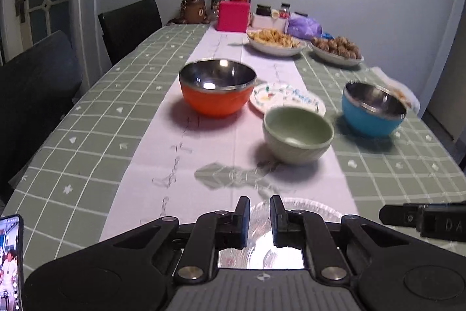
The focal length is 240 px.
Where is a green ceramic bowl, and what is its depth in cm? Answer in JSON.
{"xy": [298, 134], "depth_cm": 36.7}
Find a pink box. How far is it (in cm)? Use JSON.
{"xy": [233, 16], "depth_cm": 84.1}
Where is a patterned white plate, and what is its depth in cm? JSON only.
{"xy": [281, 95], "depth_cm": 49.0}
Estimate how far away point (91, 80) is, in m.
1.147
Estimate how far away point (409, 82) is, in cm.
135.2
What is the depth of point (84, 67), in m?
1.085
